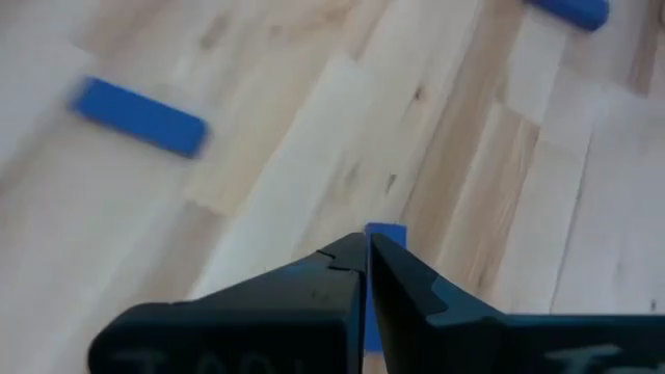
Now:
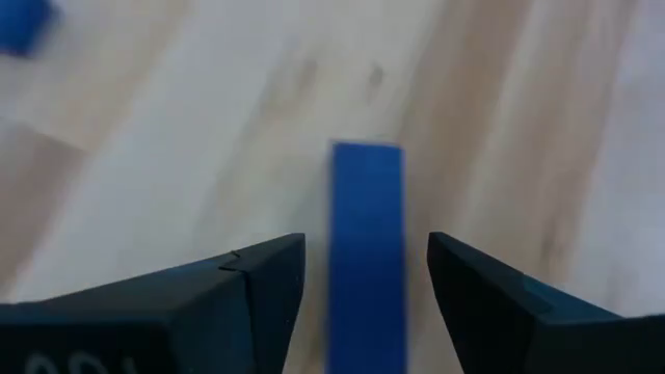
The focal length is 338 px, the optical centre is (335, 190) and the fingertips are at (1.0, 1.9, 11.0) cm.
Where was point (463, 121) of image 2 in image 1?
[440, 209]
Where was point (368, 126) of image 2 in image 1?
[386, 212]
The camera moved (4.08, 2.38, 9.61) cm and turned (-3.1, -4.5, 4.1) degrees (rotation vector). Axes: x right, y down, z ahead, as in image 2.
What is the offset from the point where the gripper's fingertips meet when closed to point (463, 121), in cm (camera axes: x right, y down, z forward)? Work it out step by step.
Same point in image 1: (440, 209)
Lens distortion: small
Corrected for the turn = (440, 209) rotated by (3.1, 4.5, -4.1) degrees = (470, 182)
Parallax in y = 182 - 121 = 61 px
Pixels from centre = 182 - 190 = -8 px
Depth = (focal length * move down - pixels from centre * move ahead) / parallax = (338 * 2.38 - (-8) * 9.61) / 61 = (804.44 - (-76.88)) / 61 = 881.32 / 61 = 14.4 cm
Right of the camera = (x - centre x) * depth / focal length = (463 - 335) * 14.4 / 338 = 5.5 cm
Down from the camera = (y - centre y) * depth / focal length = (121 - 190) * 14.4 / 338 = -2.9 cm
From the fingertips = (right, down, depth) - fingertips = (5.5, -2.9, 14.4) - (1.0, 1.9, 11.0) = (4.5, -4.8, 3.4) cm
Between the fingers? no
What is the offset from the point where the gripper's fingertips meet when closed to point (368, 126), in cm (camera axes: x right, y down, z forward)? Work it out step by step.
Same point in image 1: (386, 212)
Lens distortion: small
Corrected for the turn = (386, 212) rotated by (3.1, 4.5, -4.1) degrees = (414, 189)
Parallax in y = 189 - 126 = 63 px
Pixels from centre = 189 - 190 = -1 px
Depth = (focal length * move down - pixels from centre * move ahead) / parallax = (338 * 2.38 - (-1) * 9.61) / 63 = (804.44 - (-9.61)) / 63 = 814.05 / 63 = 12.9 cm
Right of the camera = (x - centre x) * depth / focal length = (368 - 335) * 12.9 / 338 = 1.3 cm
Down from the camera = (y - centre y) * depth / focal length = (126 - 190) * 12.9 / 338 = -2.4 cm
From the fingertips = (right, down, depth) - fingertips = (1.3, -2.4, 12.9) - (1.0, 1.9, 11.0) = (0.3, -4.3, 1.9) cm
Between the fingers? no
